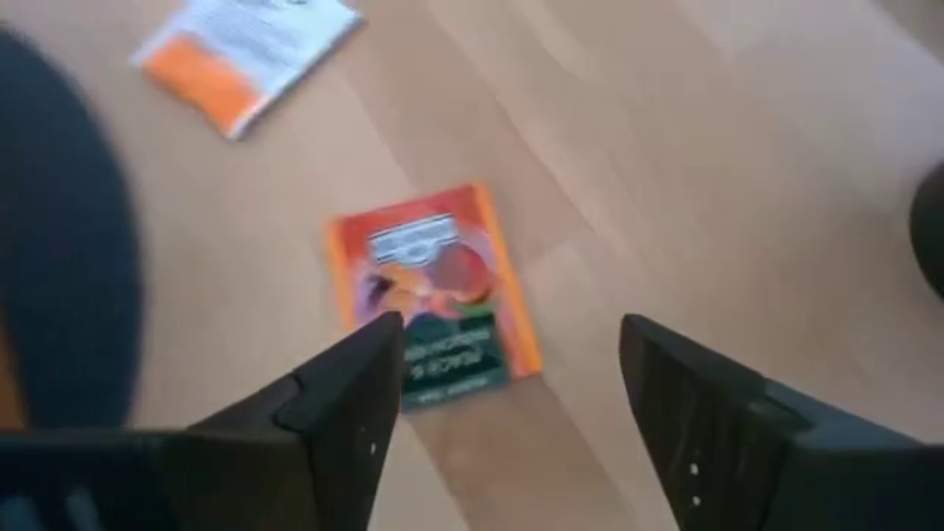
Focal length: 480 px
**Starting at the orange tea sachet near (435, 295) in the picture, which horizontal direction leads away from the white-and-orange sachet near (251, 52), right or left?**
Right.

**In the camera's view, should the gripper head left or right to get from the orange tea sachet near (435, 295) to the white-and-orange sachet near (251, 52)?**
Left.

